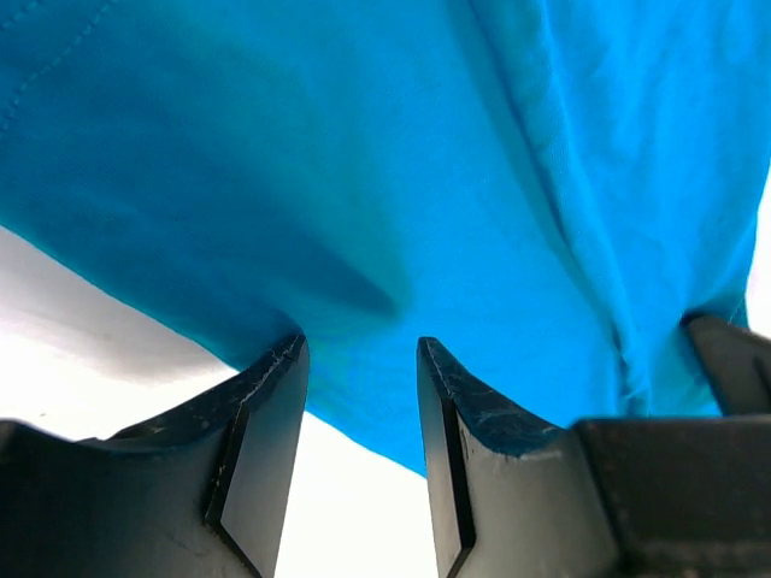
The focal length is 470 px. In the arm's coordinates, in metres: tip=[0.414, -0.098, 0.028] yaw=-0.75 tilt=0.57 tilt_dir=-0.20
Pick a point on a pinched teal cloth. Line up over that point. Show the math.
Pinched teal cloth: pixel (521, 181)
Where the gripper would land: (349, 333)
Gap right in the picture ≈ 0.062 m
Gap up in the picture ≈ 0.042 m
Picture right, in the arm's axes = (cos(yaw), sin(yaw)) = (cos(-0.75), sin(-0.75)) = (0.732, -0.682)
Picture up, in the arm's axes = (-sin(yaw), cos(yaw)) = (0.682, 0.732)
Move = gap right × picture right + gap up × picture up = 0.062 × (0.732, -0.682) + 0.042 × (0.682, 0.732) = (0.074, -0.012) m
Goal = tip + move = (0.414, -0.098) + (0.074, -0.012) = (0.488, -0.110) m
Length of the move = √(0.074² + (-0.012)²) = 0.075 m
Lined up already (within 0.02 m)? 0.075 ≥ 0.02, so no
